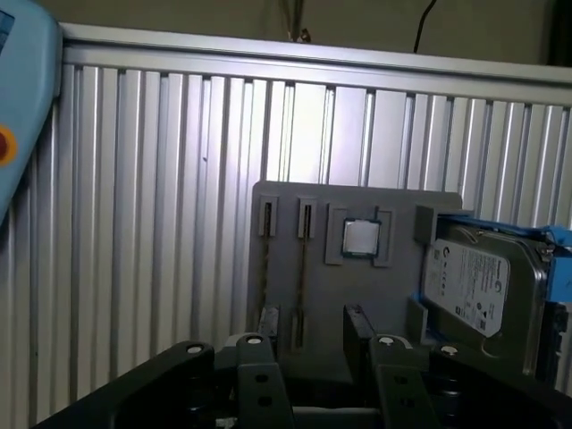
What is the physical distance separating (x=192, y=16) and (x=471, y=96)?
961 mm

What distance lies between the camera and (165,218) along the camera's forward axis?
1.132ft

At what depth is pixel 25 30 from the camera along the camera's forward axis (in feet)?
0.96

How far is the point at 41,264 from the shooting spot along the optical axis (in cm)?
34.5

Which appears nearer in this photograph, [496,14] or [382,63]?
[382,63]

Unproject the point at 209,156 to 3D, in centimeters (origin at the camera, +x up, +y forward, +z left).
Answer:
(6.0, 34.1, 7.4)

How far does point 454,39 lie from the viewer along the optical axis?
1.07 m

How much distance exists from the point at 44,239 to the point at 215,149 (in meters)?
0.19

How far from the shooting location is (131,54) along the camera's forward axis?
0.33 meters

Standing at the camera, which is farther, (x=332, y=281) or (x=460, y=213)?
(x=332, y=281)

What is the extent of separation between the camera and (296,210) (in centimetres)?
33.6

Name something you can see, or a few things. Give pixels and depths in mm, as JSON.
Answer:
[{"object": "ram", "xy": [300, 278], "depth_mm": 344}]

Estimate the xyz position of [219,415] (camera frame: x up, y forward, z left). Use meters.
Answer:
(-0.059, 0.106, 0.020)

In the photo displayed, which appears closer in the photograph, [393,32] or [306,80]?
[306,80]

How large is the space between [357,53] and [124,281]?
31.8cm

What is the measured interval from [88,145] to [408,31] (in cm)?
105.2

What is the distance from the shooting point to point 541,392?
0.09 meters

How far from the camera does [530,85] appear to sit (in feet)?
1.13
